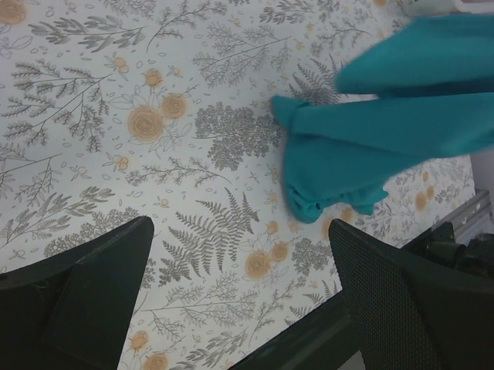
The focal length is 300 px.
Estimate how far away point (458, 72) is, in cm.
24.4
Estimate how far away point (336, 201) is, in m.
0.484
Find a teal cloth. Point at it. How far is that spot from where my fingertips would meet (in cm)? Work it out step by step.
Where the fingertips would meet: pixel (238, 224), depth: about 14.9 cm
Teal cloth: pixel (429, 73), depth: about 25.7 cm
Ahead = object depth - fingertip depth = 25.7 - 14.9 = 10.8 cm
Right of the fingertips: about 16.3 cm
Down from the fingertips: about -11.6 cm
Total distance = sqrt(ahead^2 + right^2 + down^2) = sqrt(10.8^2 + 16.3^2 + (-11.6)^2) = 22.7 cm
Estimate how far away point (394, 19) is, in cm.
57.0
